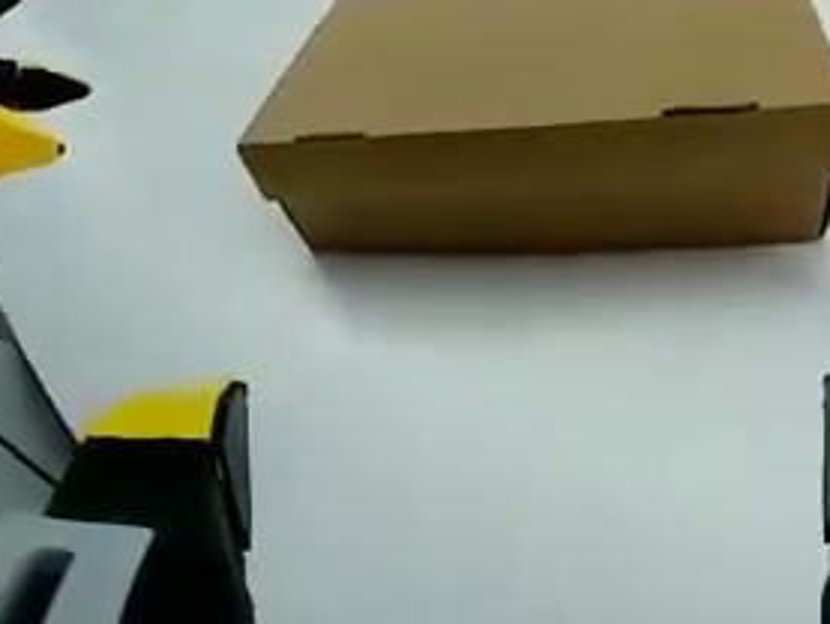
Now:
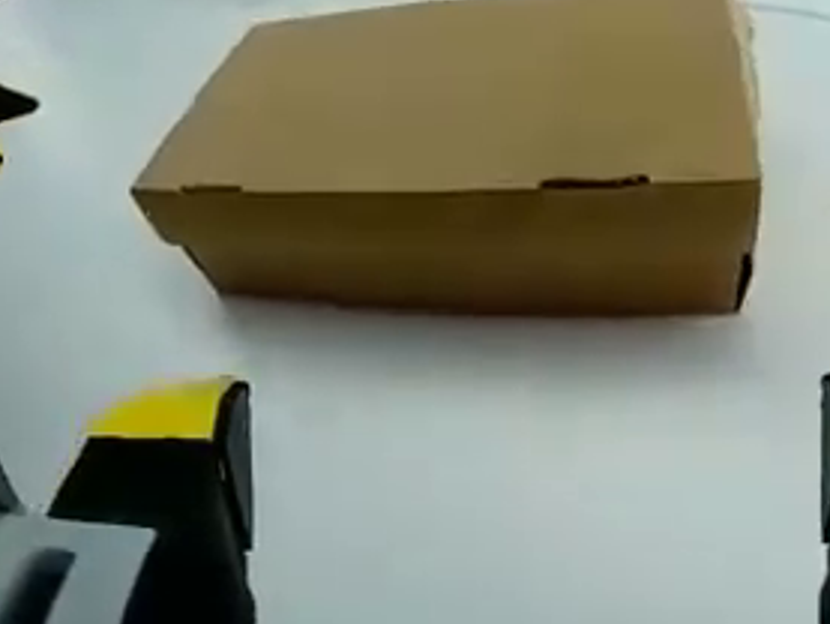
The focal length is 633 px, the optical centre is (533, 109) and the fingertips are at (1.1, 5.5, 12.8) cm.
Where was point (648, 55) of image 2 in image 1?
[727, 10]
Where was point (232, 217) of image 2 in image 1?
[339, 168]
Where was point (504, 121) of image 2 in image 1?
[613, 65]
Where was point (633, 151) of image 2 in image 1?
[730, 87]
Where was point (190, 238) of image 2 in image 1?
[291, 194]
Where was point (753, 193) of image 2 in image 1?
out of view
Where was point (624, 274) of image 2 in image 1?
[716, 204]
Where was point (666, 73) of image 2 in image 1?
[746, 23]
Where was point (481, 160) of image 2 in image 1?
[588, 99]
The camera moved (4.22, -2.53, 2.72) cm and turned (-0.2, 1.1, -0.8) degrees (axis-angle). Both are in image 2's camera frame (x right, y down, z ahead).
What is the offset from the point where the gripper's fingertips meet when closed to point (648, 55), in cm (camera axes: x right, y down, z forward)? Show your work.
In image 1: (727, 10)
Lens distortion: too large to triangulate
Estimated depth ≈ 28.0 cm
Right of the camera = (x - centre x) * depth / focal length = (648 - 533) * 28.0 / 633 = 5.1 cm
Down from the camera = (y - centre y) * depth / focal length = (55 - 109) * 28.0 / 633 = -2.4 cm
Offset = (right, down, depth) - fingertips = (5.1, -2.4, 28.0) - (1.1, 5.5, 12.8) = (4.0, -7.9, 15.2) cm
Would closing now pinch that exact spot? no
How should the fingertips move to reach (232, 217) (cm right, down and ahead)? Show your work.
In image 1: (339, 168)
Lens distortion: too large to triangulate
Estimated depth ≈ 27.2 cm
Right of the camera ≈ -14.2 cm
Down from the camera ≈ 5.1 cm
Offset = (right, down, depth) - fingertips = (-14.2, 5.1, 27.2) - (1.1, 5.5, 12.8) = (-15.3, -0.4, 14.4) cm
Would closing now pinch that exact spot? no
